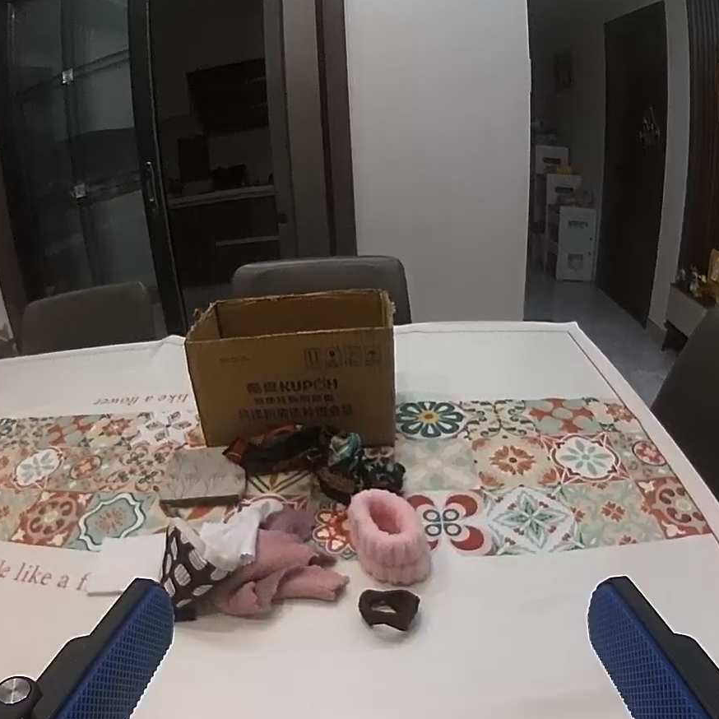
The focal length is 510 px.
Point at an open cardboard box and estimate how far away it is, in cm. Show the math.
Location: (295, 375)
Edge pixels: (189, 370), (394, 366)
Size in the image = √((394 − 189)² + (370 − 366)²) = 205 px
Actual size ≈ 22.8 cm
Distance = focal length × actual size / size in the image = 510 × 22.8 / 205 = 56.7 cm
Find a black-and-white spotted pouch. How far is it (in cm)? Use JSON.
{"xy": [186, 567], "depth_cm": 37.0}
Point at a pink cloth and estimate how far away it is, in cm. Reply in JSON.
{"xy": [283, 577], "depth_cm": 41.6}
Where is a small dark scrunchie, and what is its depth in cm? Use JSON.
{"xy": [387, 609], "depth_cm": 39.8}
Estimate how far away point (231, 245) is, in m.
3.445
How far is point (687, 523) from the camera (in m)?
0.458
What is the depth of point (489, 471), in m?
0.555
